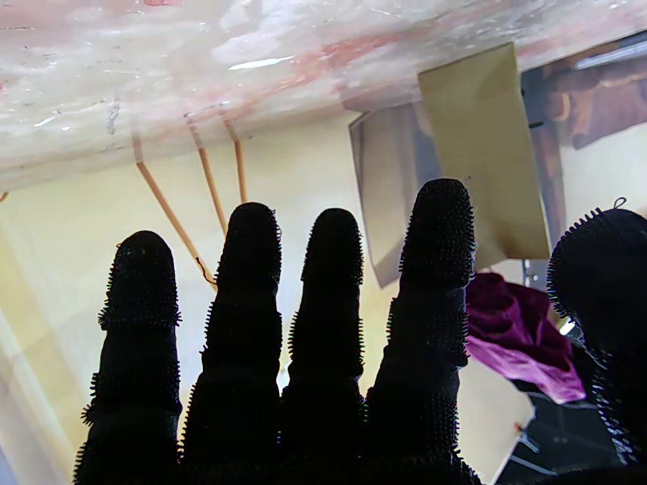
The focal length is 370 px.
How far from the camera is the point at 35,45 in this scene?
0.132 m

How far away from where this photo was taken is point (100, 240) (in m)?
0.527

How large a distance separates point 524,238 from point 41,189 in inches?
25.37

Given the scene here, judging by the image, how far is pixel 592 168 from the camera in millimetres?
1745

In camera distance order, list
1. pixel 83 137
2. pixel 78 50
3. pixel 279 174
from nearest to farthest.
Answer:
pixel 78 50
pixel 83 137
pixel 279 174

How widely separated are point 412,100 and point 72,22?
0.750m

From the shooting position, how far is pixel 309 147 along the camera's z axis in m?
0.707

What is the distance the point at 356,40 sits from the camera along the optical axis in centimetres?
24.7

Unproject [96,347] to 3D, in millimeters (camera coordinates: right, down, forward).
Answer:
(-328, 151, 515)

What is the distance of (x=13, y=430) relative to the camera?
0.447 meters

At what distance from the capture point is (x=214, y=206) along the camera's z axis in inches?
24.64

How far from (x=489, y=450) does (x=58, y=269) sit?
1.231 m

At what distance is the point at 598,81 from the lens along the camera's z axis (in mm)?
1700

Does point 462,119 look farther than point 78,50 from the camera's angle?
Yes

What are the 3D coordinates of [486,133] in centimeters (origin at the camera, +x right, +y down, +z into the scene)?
(20.1, -13.5, 46.5)

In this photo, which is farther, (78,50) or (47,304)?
(47,304)

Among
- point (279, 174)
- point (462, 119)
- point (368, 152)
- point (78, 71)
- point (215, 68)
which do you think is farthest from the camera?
point (368, 152)

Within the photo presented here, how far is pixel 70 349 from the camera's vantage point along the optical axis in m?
0.497

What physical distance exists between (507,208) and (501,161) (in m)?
0.061

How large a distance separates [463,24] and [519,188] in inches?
9.84

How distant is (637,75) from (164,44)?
2.512 metres

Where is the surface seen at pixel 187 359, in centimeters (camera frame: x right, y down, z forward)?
(-22.6, 19.3, 59.9)
